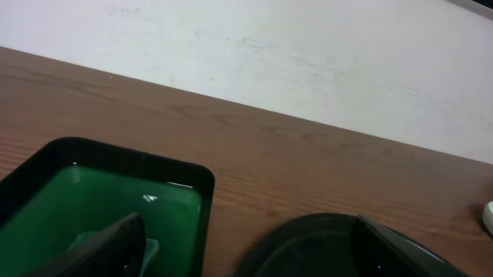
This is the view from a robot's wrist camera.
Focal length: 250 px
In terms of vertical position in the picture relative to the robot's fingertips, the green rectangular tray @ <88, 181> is further up.
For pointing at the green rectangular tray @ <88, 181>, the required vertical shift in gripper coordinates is down.
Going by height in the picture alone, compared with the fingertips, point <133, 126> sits higher.
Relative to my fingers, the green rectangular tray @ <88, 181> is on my left.
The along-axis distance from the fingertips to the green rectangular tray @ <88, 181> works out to 165 mm.
